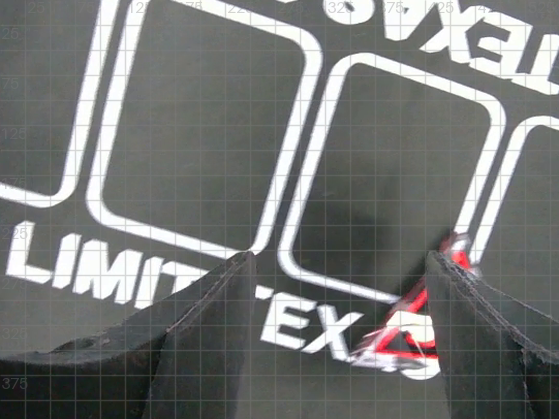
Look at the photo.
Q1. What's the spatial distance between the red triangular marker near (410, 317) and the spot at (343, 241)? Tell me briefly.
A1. About 4.4 cm.

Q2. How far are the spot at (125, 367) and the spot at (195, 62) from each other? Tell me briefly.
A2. About 13.7 cm apart.

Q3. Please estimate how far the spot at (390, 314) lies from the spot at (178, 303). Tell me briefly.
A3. Estimated: 11.4 cm.

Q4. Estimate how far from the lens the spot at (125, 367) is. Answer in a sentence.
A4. Its depth is about 6.5 cm.

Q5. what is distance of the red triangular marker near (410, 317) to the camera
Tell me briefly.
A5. Close to 18.6 cm.

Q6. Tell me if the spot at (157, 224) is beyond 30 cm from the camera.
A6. Nope.

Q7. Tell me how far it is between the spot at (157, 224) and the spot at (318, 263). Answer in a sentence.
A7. My estimate is 6.8 cm.

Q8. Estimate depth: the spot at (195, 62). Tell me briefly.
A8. Approximately 17.7 cm.

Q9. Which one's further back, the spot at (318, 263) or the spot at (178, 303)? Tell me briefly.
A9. Farther: the spot at (318, 263)

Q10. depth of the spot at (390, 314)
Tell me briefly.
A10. About 18.9 cm.

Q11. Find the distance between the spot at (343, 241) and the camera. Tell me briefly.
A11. 18.6 cm.

